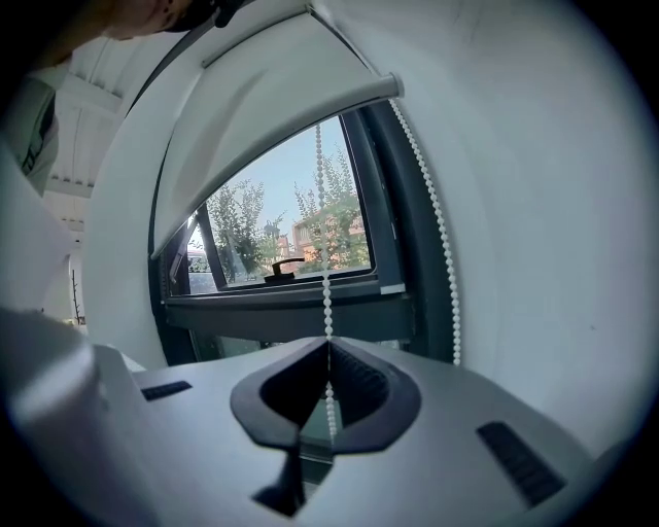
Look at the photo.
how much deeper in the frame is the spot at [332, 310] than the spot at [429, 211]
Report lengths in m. 0.079 m
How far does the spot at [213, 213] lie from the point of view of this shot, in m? 0.546 m
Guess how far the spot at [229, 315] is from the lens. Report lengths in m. 0.282 m
